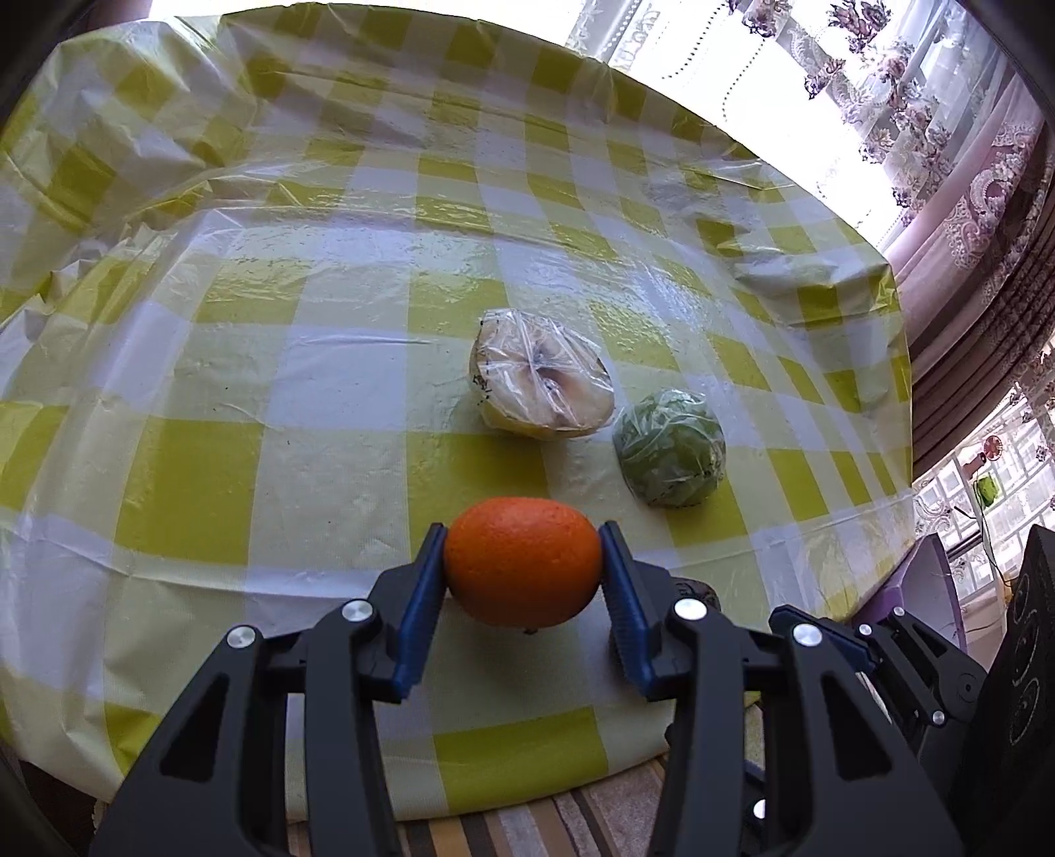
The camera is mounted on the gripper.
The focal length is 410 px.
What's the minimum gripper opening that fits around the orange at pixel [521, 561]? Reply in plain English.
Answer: It measures about 41 mm.
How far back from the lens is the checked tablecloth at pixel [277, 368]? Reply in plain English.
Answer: Estimated at 147 mm.
